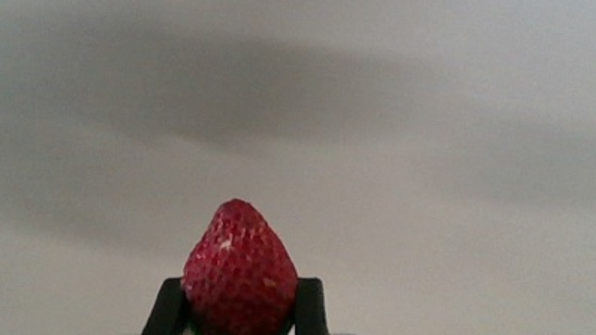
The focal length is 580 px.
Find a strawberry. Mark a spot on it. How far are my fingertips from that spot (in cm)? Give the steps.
Where the fingertips would meet: pixel (242, 308), depth ≈ 16.4 cm
Strawberry: pixel (238, 281), depth ≈ 14.1 cm
Forward = object depth - fingertip depth = 14.1 - 16.4 = -2.3 cm
Right of the fingertips ≈ 0.1 cm
Down from the fingertips ≈ -1.5 cm
Total distance = √(forward² + right² + down²) = √((-2.3)² + 0.1² + (-1.5)²) = 2.7 cm
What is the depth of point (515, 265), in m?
0.260
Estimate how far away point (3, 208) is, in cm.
31.3
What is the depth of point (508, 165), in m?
0.237
